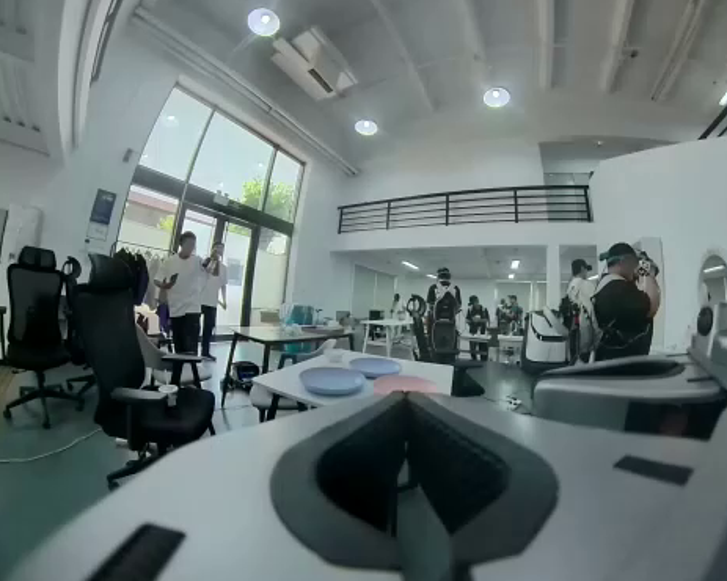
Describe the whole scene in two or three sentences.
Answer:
A wide-angle view looks across a white room with tall windows on the left, round ceiling lights and a railed upper level at the back. Office chairs stand on the left, tables holding plates and other items are in the middle, and people are standing around the room. Part of a white and dark grey gripper fills the foreground.
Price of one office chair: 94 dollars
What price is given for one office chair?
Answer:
The price given for one office chair is 94 dollars.
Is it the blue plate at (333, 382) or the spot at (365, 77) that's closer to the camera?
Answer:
The blue plate at (333, 382)
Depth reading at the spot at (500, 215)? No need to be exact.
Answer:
431cm
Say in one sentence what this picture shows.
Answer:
It shows a bright, high-ceilinged indoor workspace with tables, office chairs and several people, seen over a gripper in the foreground.
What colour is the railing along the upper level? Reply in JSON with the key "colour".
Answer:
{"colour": "black"}
